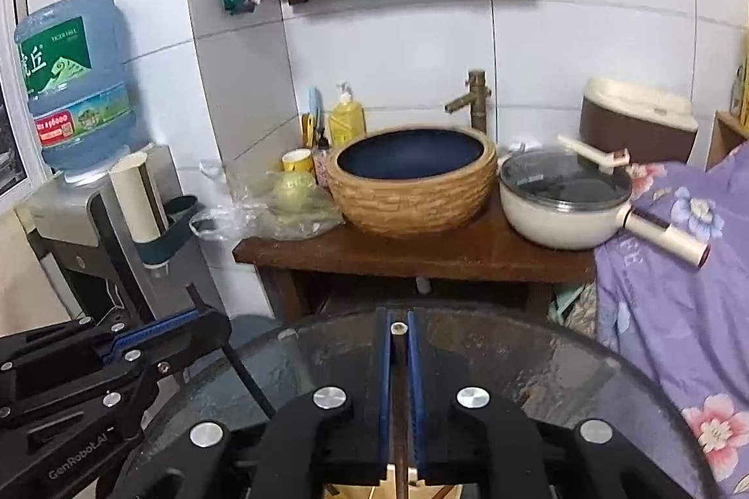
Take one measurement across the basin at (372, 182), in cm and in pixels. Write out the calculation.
True size ≈ 35.1 cm
Edge pixels: (331, 190), (495, 170)
Size in pixels = √((495 - 331)² + (190 - 170)²) = 165 px
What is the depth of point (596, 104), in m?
0.815
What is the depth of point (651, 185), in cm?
72.3
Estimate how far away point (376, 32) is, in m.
1.027
